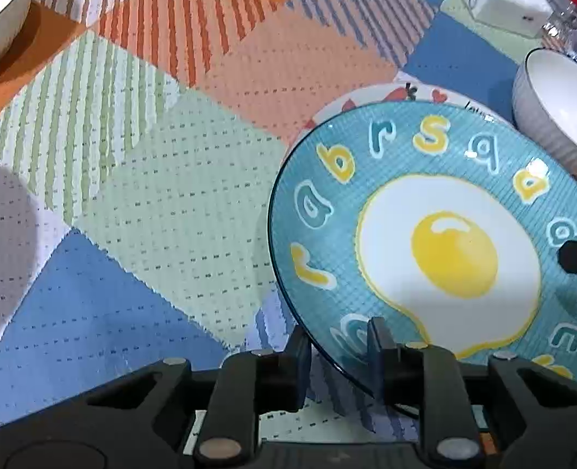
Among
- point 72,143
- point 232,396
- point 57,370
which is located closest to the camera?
point 232,396

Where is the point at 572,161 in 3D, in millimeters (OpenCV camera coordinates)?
(208, -55, 244)

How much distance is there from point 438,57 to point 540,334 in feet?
0.84

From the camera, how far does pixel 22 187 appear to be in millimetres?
221

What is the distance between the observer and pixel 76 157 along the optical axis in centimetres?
23.5

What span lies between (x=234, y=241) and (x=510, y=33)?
382 mm

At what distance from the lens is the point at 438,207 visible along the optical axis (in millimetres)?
218

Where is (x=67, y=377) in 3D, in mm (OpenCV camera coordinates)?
(-122, 76, 186)

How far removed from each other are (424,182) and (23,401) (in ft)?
0.86

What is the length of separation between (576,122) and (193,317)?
35.6 centimetres

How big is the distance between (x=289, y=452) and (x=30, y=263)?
212mm

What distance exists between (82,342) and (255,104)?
0.613 feet

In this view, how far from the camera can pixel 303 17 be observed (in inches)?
12.29

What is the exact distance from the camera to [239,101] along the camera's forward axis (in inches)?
10.56

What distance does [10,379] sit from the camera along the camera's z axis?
178 millimetres

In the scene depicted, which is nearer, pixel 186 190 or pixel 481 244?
pixel 481 244

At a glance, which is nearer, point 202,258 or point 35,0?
point 202,258

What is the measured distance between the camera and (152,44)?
277mm

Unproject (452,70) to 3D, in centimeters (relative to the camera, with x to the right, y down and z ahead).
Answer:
(14.2, -14.6, 31.8)

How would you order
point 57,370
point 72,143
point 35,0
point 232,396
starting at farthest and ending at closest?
point 35,0, point 72,143, point 57,370, point 232,396

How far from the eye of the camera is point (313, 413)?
0.658 ft

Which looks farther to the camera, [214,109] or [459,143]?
[214,109]

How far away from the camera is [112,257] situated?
8.51 inches
